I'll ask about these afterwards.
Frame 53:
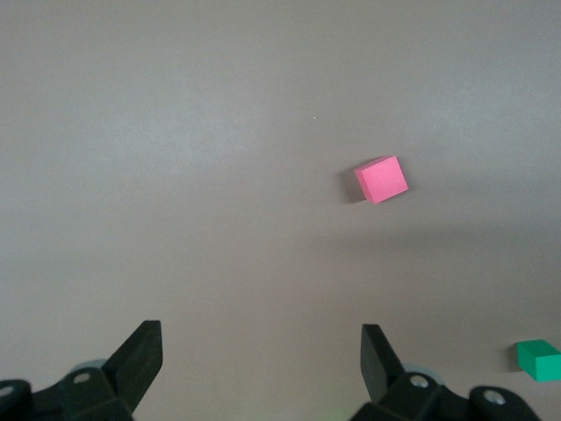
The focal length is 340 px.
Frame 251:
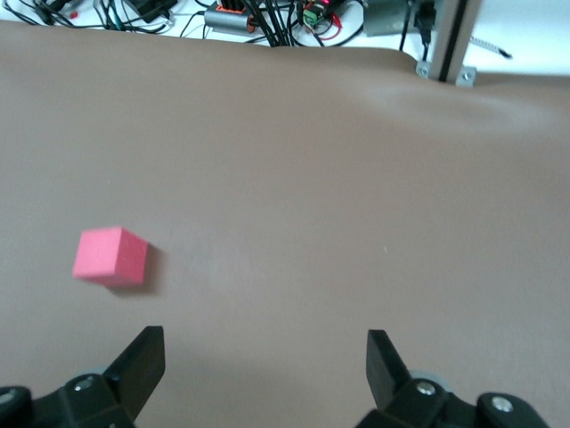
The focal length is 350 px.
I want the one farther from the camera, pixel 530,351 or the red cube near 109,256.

red cube near 109,256

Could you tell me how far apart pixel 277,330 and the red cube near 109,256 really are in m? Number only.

0.221

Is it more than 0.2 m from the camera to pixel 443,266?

yes

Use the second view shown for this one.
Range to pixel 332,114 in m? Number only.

0.502

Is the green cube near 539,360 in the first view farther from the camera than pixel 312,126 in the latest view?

yes

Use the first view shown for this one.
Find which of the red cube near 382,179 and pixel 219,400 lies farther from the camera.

pixel 219,400

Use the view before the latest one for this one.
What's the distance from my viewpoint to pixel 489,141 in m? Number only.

0.588

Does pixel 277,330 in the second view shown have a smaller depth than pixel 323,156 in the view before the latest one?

yes

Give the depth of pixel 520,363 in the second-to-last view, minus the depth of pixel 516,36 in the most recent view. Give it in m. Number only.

0.153

